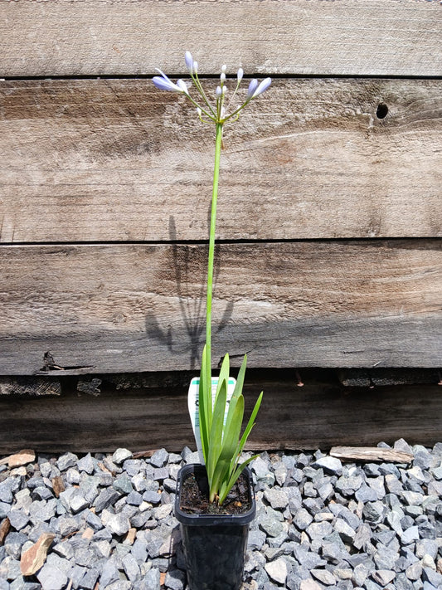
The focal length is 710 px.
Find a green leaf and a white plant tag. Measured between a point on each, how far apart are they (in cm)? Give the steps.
Green leaf: at (204, 407), depth ~ 82.2 cm
White plant tag: at (195, 406), depth ~ 88.1 cm
Gap across the image ~ 1.5 cm
Depth gap = 88.1 - 82.2 = 5.9 cm
Total distance = sqrt(gap across the image**2 + depth gap**2) = sqrt(1.5**2 + 5.9**2) = 6.1 cm
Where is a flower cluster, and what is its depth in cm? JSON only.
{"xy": [221, 92], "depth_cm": 74.6}
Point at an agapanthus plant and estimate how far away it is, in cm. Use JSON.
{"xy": [219, 407], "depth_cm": 79.3}
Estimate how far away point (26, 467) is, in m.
1.02
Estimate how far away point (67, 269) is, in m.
0.94
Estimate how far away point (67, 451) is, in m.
1.04
